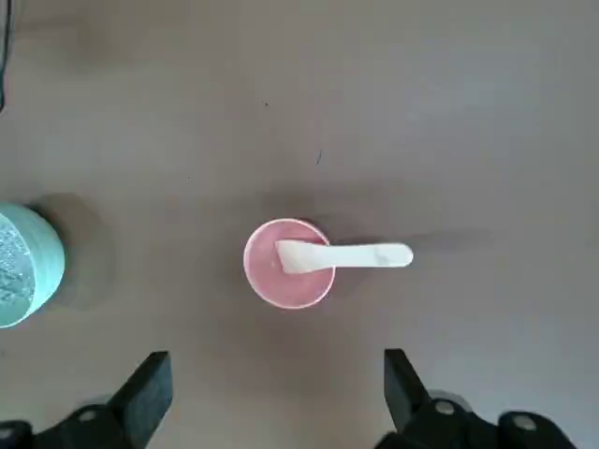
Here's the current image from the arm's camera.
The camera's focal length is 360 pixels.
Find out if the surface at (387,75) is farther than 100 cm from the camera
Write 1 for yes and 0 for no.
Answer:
0
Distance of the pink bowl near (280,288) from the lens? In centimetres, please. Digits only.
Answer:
48.9
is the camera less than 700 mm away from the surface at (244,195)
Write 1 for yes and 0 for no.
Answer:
1
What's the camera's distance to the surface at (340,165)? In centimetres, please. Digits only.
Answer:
47.3
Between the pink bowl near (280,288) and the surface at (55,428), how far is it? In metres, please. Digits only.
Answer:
0.399
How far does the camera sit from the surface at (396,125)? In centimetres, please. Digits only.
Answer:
44.7
